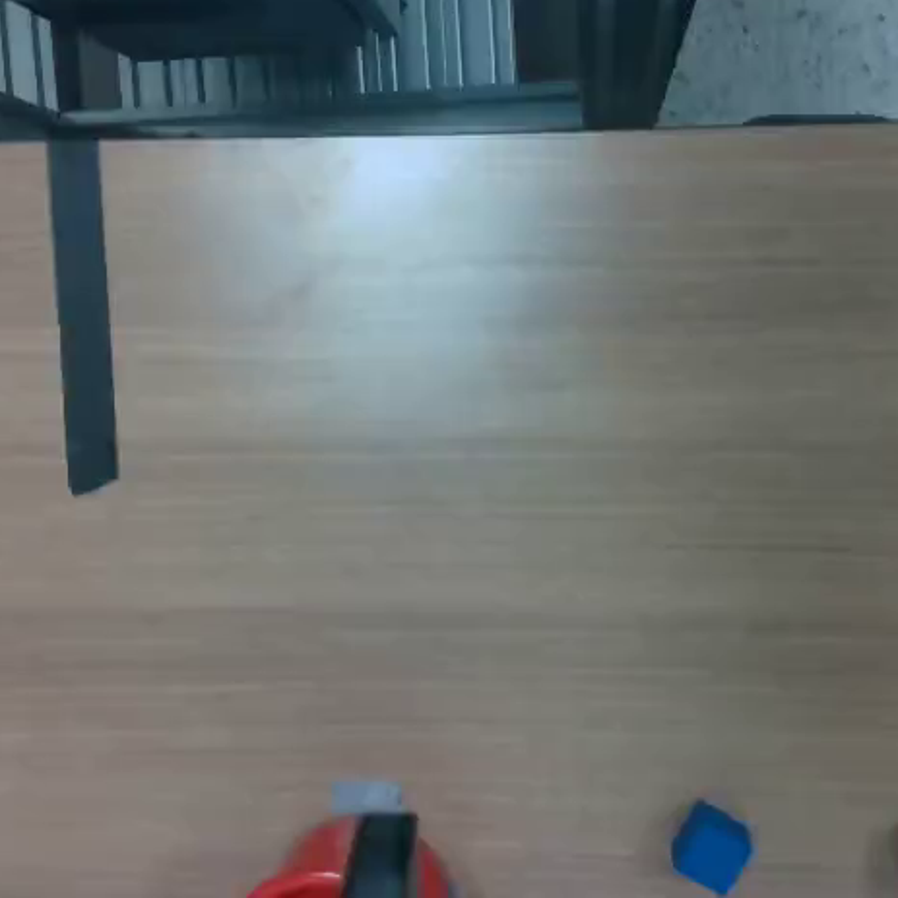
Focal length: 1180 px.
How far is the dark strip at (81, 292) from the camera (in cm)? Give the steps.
Actual span ≈ 15.7 cm
Edges: (71, 138), (95, 490)
Span in the image = √((95 − 71)² + (490 − 138)²) = 353 px
Depth = focal length × actual span / span in the image = 1180 × 15.7 / 353 = 52.5 cm
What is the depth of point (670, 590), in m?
0.53
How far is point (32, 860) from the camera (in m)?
0.56
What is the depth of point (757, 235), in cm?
50.8
